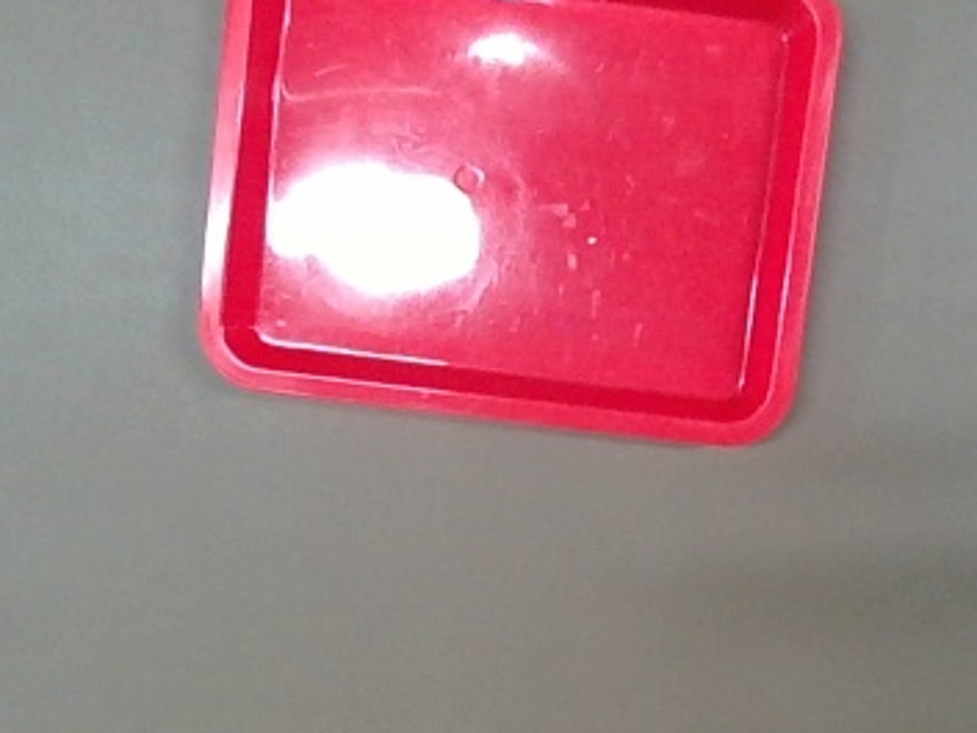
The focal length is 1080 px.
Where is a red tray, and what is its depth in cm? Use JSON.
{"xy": [518, 161], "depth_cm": 61.3}
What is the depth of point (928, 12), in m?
0.613
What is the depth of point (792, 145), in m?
0.600
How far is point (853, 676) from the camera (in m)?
0.653
